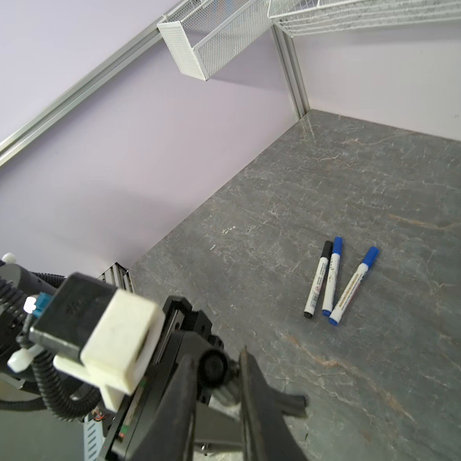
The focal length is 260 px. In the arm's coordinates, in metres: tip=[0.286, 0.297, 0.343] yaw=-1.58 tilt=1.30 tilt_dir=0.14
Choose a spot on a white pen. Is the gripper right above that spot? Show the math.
White pen: at (368, 261)
Spot straight below the gripper: (349, 458)
Gap right in the image ≈ 0.109 m
Gap up in the image ≈ 0.219 m
Image right, in the arm's axes = (cos(yaw), sin(yaw)) = (cos(-1.58), sin(-1.58)) = (-0.009, -1.000)
Image up, in the arm's axes = (-sin(yaw), cos(yaw)) = (1.000, -0.009)
Move = gap right × image right + gap up × image up = 0.109 × (-0.009, -1.000) + 0.219 × (1.000, -0.009) = (0.218, -0.111) m
Goal = tip + move = (0.286, 0.297) + (0.218, -0.111) = (0.504, 0.186) m
Distance to move = √(0.218² + (-0.111)²) = 0.245 m
Lined up (within 0.02 m)? 0.245 ≥ 0.02, so no
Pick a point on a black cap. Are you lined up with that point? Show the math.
Black cap: at (329, 244)
Spot straight below the gripper: (349, 458)
Gap right in the image ≈ 0.065 m, ignoring height (the point only appears left of the landing spot because of the viewpoint)
Gap up in the image ≈ 0.274 m
Image right, in the arm's axes = (cos(yaw), sin(yaw)) = (cos(-1.58), sin(-1.58)) = (-0.009, -1.000)
Image up, in the arm's axes = (-sin(yaw), cos(yaw)) = (1.000, -0.009)
Move = gap right × image right + gap up × image up = 0.065 × (-0.009, -1.000) + 0.274 × (1.000, -0.009) = (0.273, -0.067) m
Goal = tip + move = (0.286, 0.297) + (0.273, -0.067) = (0.559, 0.230) m
Distance to move = √(0.273² + (-0.067)²) = 0.281 m
Lined up (within 0.02 m)? 0.281 ≥ 0.02, so no
